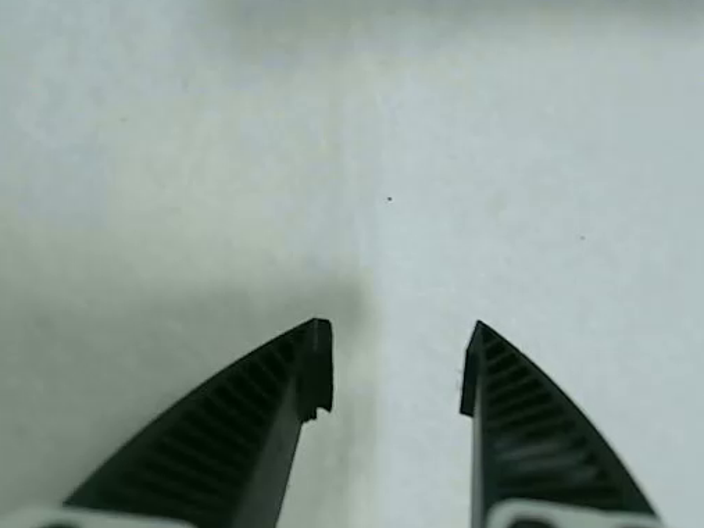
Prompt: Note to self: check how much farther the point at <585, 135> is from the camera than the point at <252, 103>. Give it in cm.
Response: 2.6 cm

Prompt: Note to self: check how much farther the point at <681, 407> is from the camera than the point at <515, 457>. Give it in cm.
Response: 8.0 cm

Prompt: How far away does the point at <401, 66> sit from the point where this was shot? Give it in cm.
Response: 15.4 cm

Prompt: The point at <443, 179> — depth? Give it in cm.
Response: 15.5 cm

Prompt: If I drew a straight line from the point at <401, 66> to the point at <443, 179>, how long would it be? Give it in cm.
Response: 3.0 cm

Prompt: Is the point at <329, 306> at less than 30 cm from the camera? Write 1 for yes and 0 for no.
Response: 1

